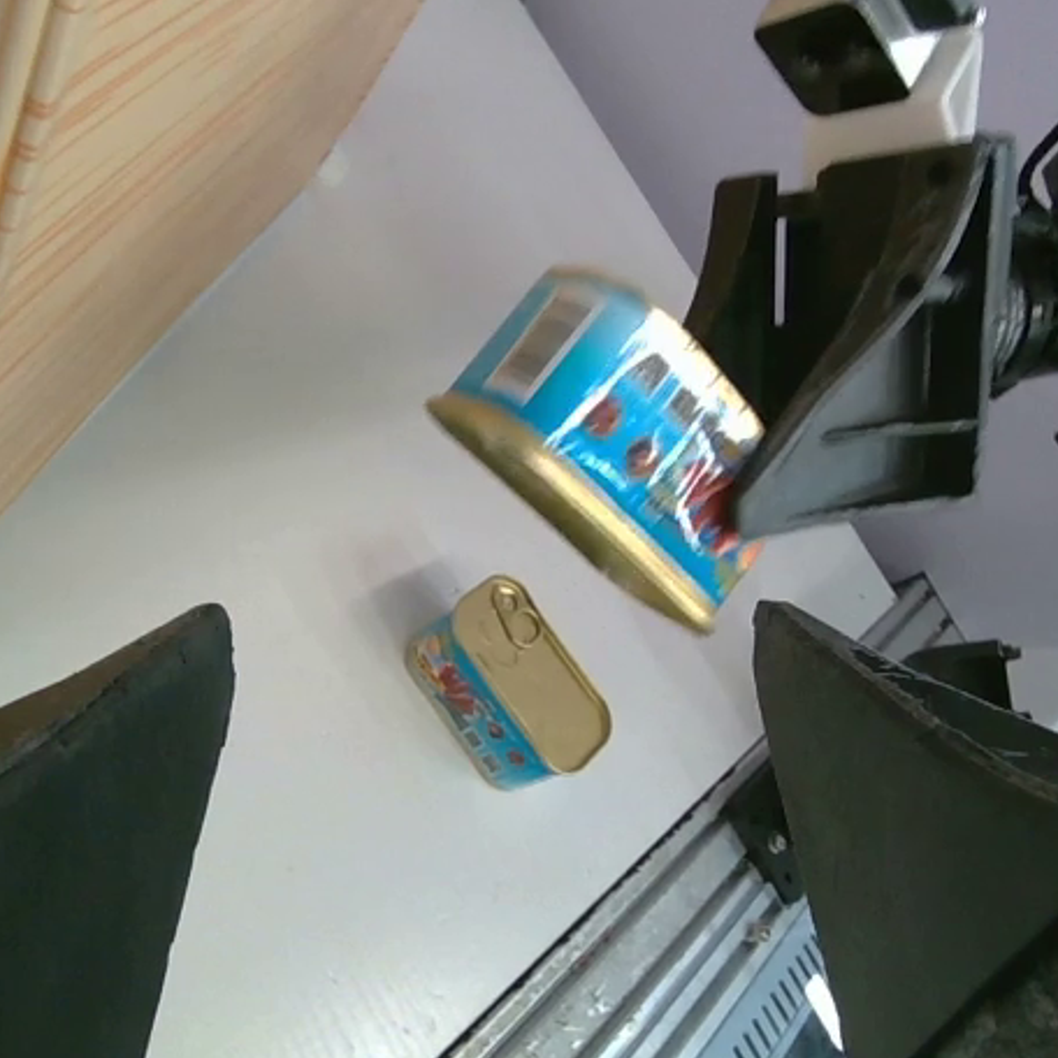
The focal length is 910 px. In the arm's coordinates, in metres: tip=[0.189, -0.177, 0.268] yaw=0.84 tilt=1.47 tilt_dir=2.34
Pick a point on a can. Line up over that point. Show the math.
Can: at (493, 667)
Spot straight below the gripper: (83, 883)
Offset right in the picture ≈ 0.152 m
Offset up in the picture ≈ 0.108 m
Picture right, in the arm's axes = (cos(yaw), sin(yaw)) = (cos(0.84), sin(0.84)) = (0.667, 0.745)
Picture up, in the arm's axes = (-sin(yaw), cos(yaw)) = (-0.745, 0.667)
Move = offset right × picture right + offset up × picture up = 0.152 × (0.667, 0.745) + 0.108 × (-0.745, 0.667) = (0.021, 0.185) m
New position = tip + move = (0.189, -0.177) + (0.021, 0.185) = (0.210, 0.008) m
Distance to move = √(0.021² + 0.185²) = 0.186 m
Lined up to begin with (within 0.02 m)? 0.186 ≥ 0.02, so no
